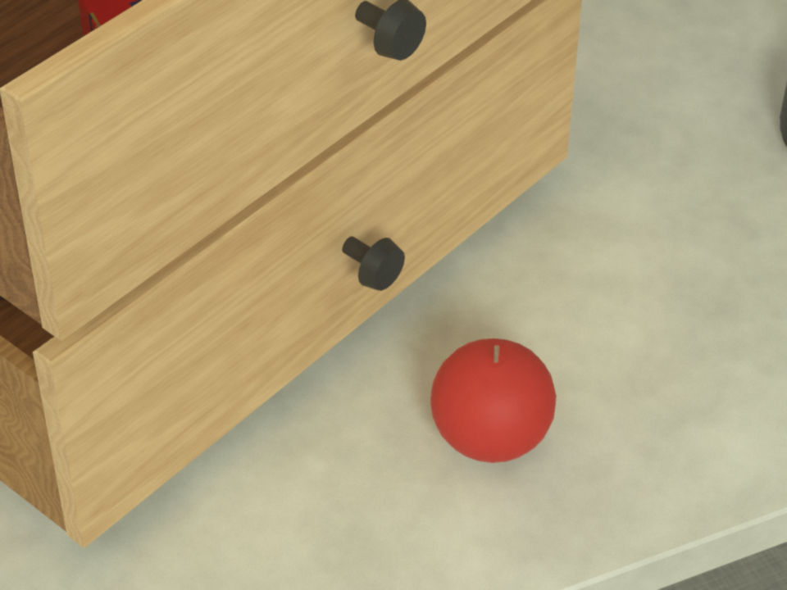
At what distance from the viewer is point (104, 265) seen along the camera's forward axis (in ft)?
2.640

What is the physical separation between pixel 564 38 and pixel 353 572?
1.054ft

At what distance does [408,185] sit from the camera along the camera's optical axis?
3.265 ft

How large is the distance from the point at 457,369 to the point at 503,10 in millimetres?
183

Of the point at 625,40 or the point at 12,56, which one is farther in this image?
the point at 625,40

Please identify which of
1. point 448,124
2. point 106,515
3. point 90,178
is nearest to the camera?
point 90,178

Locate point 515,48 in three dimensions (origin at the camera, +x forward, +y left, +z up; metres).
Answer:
(1.013, -0.065, 0.131)

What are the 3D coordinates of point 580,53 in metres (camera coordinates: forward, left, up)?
(1.227, -0.120, 0.155)

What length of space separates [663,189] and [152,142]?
434 mm

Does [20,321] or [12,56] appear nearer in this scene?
[12,56]

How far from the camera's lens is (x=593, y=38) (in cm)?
123.9

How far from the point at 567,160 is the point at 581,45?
114mm

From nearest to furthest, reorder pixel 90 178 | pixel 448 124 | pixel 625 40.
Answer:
pixel 90 178, pixel 448 124, pixel 625 40

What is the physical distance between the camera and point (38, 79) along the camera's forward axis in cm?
72.2

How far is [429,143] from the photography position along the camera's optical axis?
991 mm

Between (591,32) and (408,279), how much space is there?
283 millimetres

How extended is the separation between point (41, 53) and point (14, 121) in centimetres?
22.5

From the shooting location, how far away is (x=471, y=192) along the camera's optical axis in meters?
1.053

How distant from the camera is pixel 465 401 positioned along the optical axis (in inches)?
37.36

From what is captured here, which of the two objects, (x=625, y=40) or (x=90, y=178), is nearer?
(x=90, y=178)

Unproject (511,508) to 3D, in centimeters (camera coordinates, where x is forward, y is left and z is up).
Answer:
(96.5, -6.0, -10.8)

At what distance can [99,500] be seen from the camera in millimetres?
911

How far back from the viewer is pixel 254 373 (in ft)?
3.169
